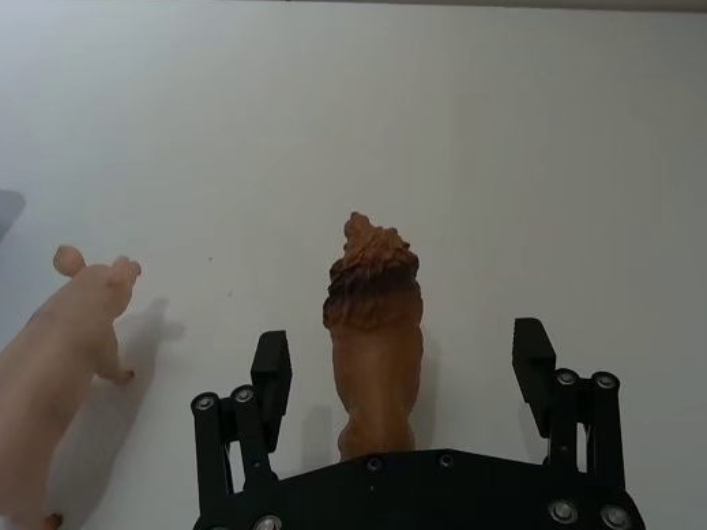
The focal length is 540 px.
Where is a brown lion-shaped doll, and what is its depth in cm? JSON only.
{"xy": [375, 326], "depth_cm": 15.9}
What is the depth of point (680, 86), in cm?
36.4
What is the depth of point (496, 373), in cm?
21.3
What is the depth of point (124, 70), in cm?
37.5
